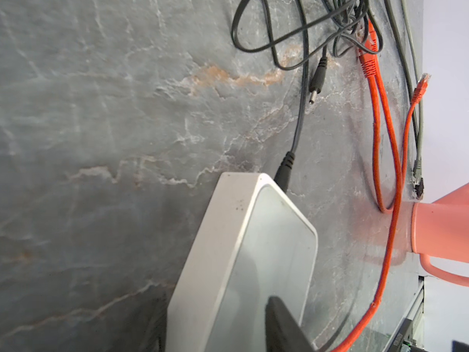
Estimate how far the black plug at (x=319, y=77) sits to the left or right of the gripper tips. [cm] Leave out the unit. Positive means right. 8.2
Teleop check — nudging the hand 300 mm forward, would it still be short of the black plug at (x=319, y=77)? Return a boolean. False
